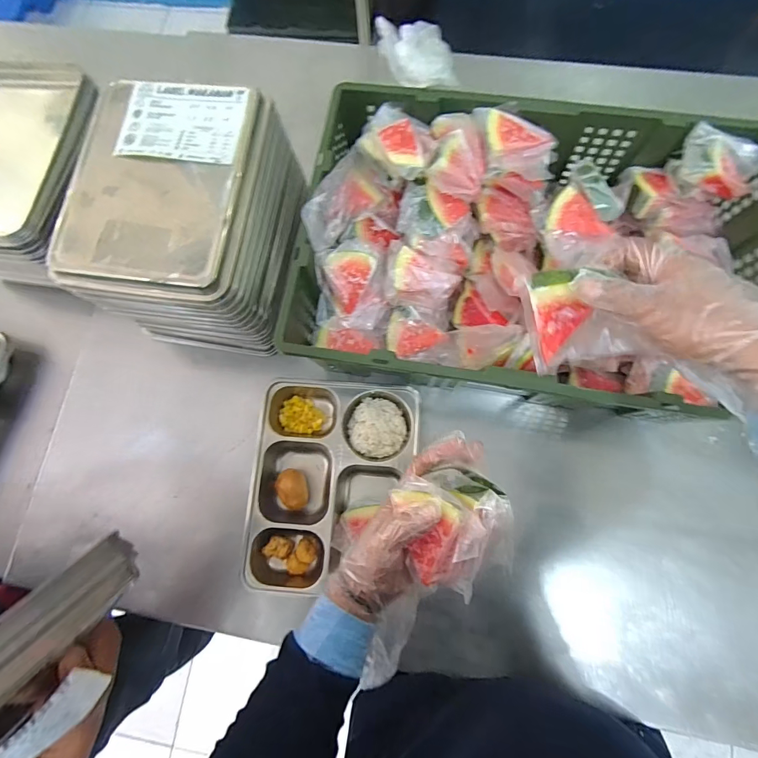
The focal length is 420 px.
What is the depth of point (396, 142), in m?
0.511
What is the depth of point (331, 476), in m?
0.552
